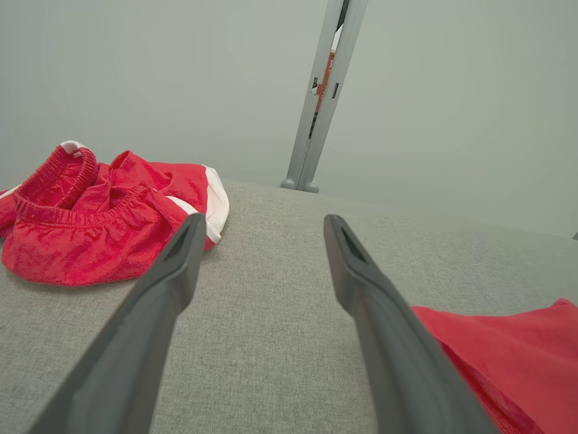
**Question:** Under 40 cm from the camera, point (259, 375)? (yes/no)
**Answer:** Yes.

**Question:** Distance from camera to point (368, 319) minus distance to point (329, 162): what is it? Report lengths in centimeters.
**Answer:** My estimate is -71.8 cm.

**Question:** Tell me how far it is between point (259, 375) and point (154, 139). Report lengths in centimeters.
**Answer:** Looks like 66.4 cm.

